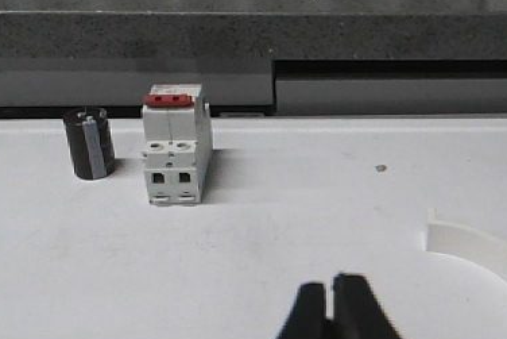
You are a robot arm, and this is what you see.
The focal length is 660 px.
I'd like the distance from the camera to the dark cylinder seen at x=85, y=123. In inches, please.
approx. 18.7 in
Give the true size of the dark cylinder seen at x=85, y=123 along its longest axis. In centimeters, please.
approx. 5.2 cm
